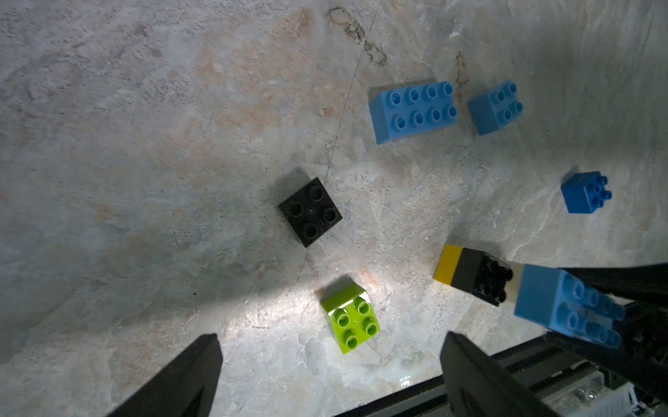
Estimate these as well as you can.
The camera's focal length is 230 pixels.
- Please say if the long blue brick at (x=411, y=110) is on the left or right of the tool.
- Pretty sure it's right.
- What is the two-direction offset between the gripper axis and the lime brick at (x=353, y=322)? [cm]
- Shift 1.6 centimeters right and 5.0 centimeters down.
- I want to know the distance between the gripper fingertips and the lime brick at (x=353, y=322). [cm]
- The lime brick at (x=353, y=322) is 7.3 centimeters away.
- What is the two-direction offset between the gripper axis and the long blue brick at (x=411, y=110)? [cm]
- It's 6.1 centimeters right and 7.3 centimeters up.
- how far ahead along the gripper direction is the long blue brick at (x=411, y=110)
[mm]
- 126 millimeters forward.
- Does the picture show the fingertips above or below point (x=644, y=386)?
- In the picture, the fingertips are above point (x=644, y=386).
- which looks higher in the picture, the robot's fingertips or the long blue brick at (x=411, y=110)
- In the picture, the long blue brick at (x=411, y=110) appears higher than the robot's fingertips.
